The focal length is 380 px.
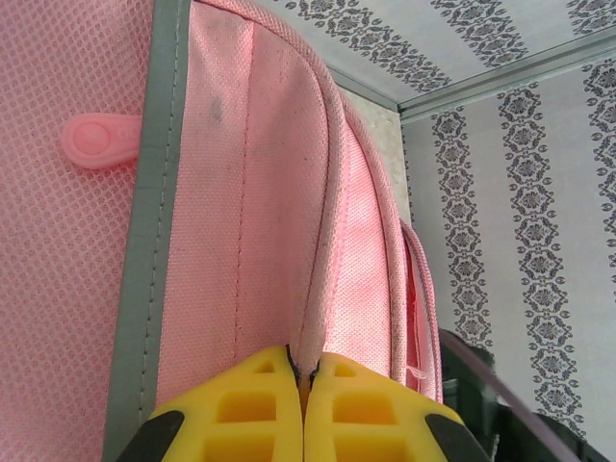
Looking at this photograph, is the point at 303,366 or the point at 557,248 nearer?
the point at 303,366

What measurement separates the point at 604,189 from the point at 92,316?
0.771 meters

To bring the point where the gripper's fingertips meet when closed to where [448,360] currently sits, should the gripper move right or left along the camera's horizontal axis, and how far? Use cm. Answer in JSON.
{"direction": "right", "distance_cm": 10.5}

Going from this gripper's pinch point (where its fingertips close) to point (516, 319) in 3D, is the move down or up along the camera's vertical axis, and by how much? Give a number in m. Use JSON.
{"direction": "down", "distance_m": 0.126}

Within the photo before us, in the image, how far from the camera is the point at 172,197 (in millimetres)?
96

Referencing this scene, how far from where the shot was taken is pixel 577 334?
64.6 centimetres

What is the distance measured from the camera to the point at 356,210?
10.9 centimetres

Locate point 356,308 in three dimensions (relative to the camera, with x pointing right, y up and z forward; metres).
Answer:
(0.015, -0.021, 0.107)

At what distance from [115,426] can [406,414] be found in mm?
63

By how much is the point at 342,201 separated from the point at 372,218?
0.085 ft

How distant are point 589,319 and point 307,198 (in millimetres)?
744

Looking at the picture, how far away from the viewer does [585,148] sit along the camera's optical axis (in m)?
0.637

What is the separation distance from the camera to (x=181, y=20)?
0.103m

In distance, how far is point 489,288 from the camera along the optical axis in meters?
0.739

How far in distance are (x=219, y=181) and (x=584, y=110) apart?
29.97 inches

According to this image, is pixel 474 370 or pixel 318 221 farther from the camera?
pixel 474 370

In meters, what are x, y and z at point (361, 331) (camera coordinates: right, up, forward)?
(0.017, -0.028, 0.107)

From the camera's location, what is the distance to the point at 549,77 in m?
0.671

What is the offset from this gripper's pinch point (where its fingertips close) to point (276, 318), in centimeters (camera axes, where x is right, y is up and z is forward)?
(-0.7, 1.2, 0.5)

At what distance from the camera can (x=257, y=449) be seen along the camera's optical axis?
0.060 m

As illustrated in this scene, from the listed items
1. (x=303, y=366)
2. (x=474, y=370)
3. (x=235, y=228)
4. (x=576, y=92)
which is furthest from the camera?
(x=576, y=92)

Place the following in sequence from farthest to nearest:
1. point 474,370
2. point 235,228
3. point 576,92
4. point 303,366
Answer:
point 576,92, point 474,370, point 235,228, point 303,366

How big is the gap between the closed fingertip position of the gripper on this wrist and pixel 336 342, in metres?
0.013

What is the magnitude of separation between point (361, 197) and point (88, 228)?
0.242 ft

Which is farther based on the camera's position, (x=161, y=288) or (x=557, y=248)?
(x=557, y=248)

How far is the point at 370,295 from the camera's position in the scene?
11.0 centimetres

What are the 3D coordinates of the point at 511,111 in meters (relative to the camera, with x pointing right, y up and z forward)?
(0.398, 0.234, 0.712)
